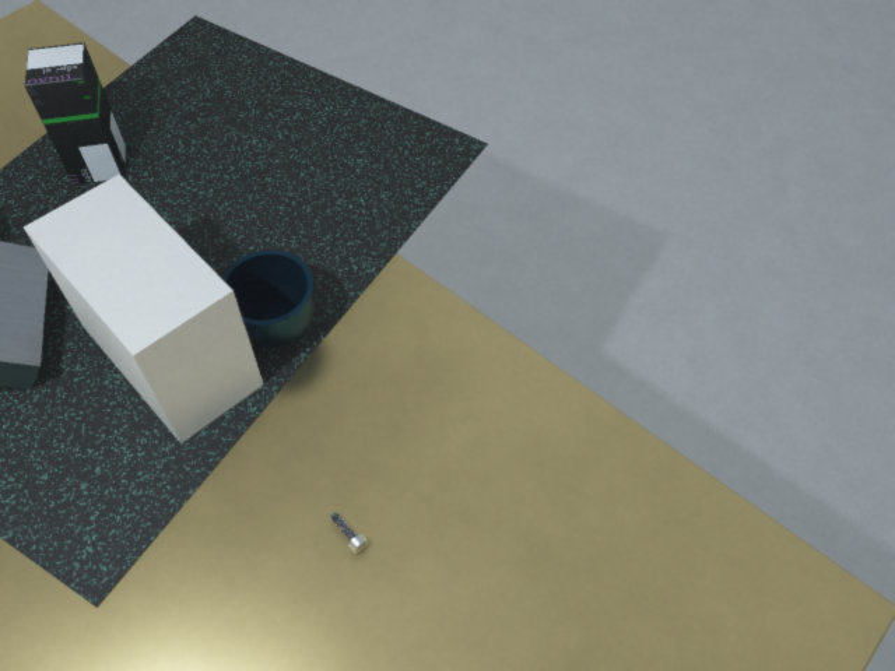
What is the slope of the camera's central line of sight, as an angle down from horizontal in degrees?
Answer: 56°
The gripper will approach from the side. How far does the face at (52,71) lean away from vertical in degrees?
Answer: 90°
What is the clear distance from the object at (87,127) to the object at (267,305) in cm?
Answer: 17.3 cm
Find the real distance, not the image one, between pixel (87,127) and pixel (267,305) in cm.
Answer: 20.4 cm
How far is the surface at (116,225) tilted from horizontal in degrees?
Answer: 0°
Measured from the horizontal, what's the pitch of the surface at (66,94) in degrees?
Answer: 90°
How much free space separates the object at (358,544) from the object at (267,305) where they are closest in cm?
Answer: 13.0 cm
